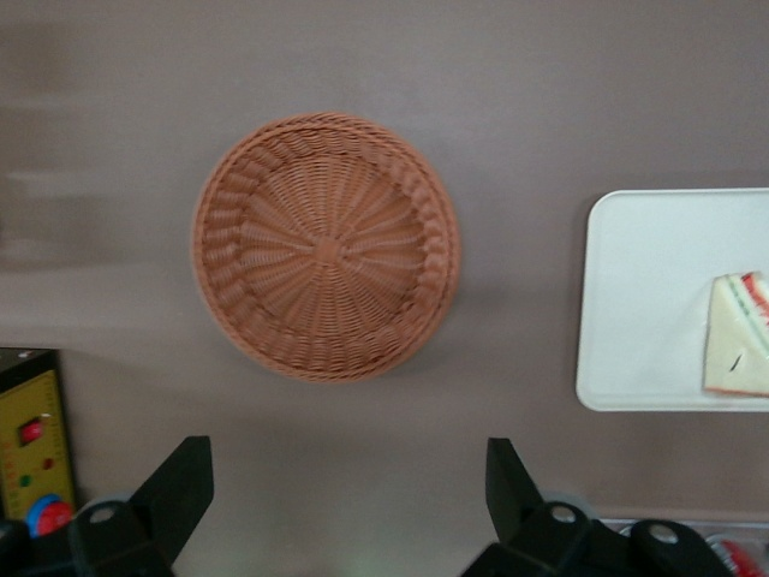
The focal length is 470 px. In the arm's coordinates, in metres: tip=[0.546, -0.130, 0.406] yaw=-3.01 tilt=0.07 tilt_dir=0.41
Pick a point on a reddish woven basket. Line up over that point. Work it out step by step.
Reddish woven basket: pixel (327, 239)
Where the gripper would land: (396, 278)
Offset right in the image ≈ -0.079 m
Offset up in the image ≈ 0.046 m
Image right, in the arm's axes = (cos(yaw), sin(yaw)) = (cos(-3.01), sin(-3.01)) = (-0.991, -0.131)
Image up, in the arm's axes = (-sin(yaw), cos(yaw)) = (0.131, -0.991)
Move = offset right × image right + offset up × image up = -0.079 × (-0.991, -0.131) + 0.046 × (0.131, -0.991) = (0.084, -0.035) m
Goal = tip + move = (0.546, -0.130) + (0.084, -0.035) = (0.630, -0.165) m
Length of the move = √(0.084² + (-0.035)²) = 0.091 m
Already lined up (within 0.02 m)? 0.091 ≥ 0.02, so no
